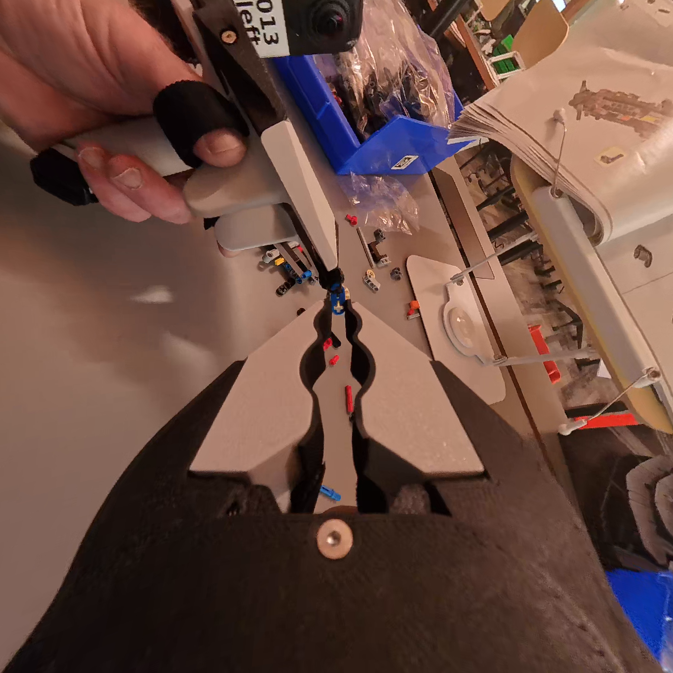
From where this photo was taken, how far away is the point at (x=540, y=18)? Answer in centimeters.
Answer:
149.6 cm from the camera.
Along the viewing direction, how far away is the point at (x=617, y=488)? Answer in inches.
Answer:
Approximately 18.2 in.
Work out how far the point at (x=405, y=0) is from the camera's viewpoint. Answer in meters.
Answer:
Approximately 2.007 m.
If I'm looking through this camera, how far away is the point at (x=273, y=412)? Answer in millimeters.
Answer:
Looks like 77 mm.
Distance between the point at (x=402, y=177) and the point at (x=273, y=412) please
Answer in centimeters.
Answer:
I'd say 53.2 cm.
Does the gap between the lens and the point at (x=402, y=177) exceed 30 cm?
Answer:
Yes
